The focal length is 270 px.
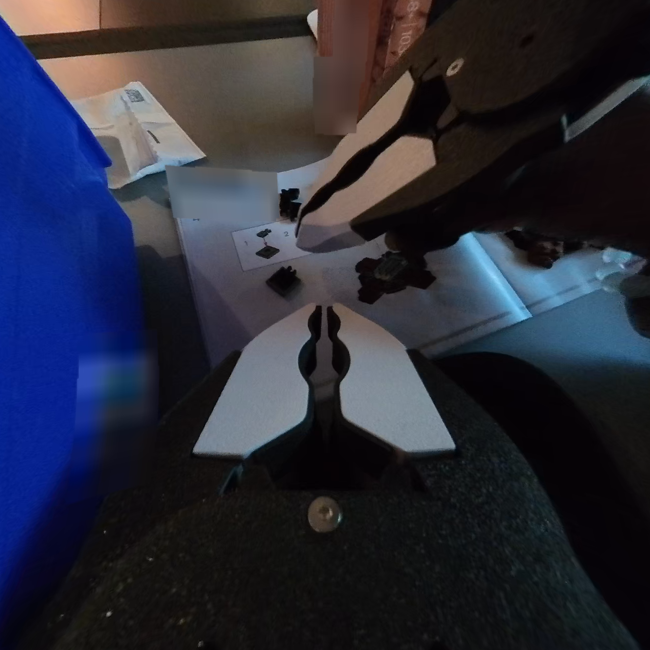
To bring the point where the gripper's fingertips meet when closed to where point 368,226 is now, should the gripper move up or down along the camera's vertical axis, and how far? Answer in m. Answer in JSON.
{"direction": "up", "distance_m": 0.034}

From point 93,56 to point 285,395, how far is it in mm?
403

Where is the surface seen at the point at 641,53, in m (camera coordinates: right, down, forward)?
(0.077, -0.066, 0.066)

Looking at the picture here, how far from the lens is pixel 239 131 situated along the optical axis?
0.234 meters

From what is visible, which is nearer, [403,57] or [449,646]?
[449,646]

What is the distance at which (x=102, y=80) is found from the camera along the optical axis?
253 mm

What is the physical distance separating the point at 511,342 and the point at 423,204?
120 mm

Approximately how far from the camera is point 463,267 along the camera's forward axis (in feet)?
0.614

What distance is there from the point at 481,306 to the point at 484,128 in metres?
0.115

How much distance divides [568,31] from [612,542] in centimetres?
18.5

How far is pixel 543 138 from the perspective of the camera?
7.6 cm

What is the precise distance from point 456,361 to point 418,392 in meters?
0.090

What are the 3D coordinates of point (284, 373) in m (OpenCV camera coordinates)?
(-0.013, 0.015, 0.086)

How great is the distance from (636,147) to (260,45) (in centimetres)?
35.7

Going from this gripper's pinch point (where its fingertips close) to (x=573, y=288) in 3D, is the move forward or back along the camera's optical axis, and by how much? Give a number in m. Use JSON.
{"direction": "forward", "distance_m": 0.041}

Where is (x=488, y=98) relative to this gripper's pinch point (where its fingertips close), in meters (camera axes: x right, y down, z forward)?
(0.050, -0.060, -0.061)

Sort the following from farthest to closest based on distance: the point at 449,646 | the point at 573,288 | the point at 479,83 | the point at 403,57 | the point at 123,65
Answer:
the point at 123,65 → the point at 573,288 → the point at 403,57 → the point at 479,83 → the point at 449,646

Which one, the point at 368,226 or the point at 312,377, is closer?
the point at 368,226

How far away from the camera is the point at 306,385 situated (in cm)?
8.2

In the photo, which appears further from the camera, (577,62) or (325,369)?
(325,369)

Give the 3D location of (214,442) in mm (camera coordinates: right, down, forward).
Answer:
(-27, 29, 67)

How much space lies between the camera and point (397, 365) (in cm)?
8.9

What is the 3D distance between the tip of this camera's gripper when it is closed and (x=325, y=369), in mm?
36

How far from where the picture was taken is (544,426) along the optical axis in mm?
135

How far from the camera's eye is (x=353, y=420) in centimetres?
7.1

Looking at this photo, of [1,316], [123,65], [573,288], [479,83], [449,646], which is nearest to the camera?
[449,646]

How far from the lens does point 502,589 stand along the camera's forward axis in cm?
4.1
